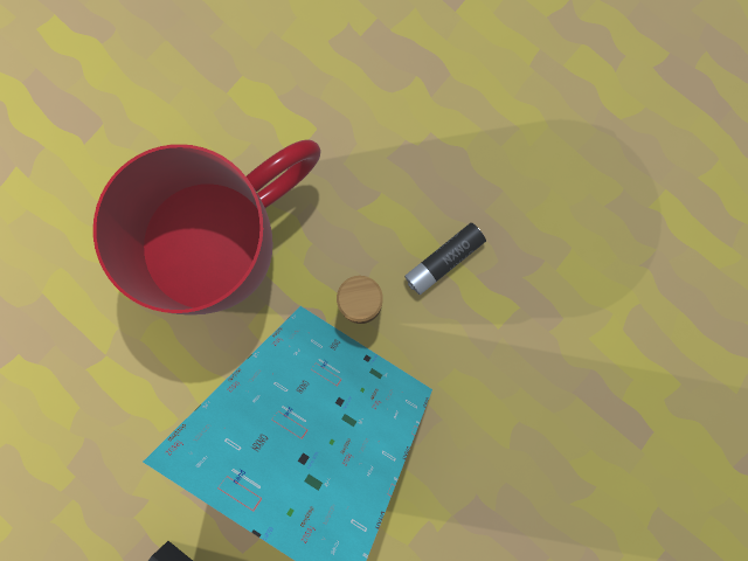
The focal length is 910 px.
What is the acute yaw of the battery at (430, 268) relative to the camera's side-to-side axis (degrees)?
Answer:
around 39°
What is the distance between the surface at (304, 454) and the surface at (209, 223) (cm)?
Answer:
around 18.2 cm
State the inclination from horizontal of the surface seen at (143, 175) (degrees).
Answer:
around 88°
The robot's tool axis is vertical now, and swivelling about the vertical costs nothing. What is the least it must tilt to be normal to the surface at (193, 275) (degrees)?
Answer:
around 0°
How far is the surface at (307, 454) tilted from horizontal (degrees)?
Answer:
around 68°
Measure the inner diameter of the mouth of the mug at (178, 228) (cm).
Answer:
around 8.1 cm
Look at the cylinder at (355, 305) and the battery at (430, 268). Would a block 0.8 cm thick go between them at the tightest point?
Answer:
yes
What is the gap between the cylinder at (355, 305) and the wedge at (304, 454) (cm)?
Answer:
around 0.8 cm
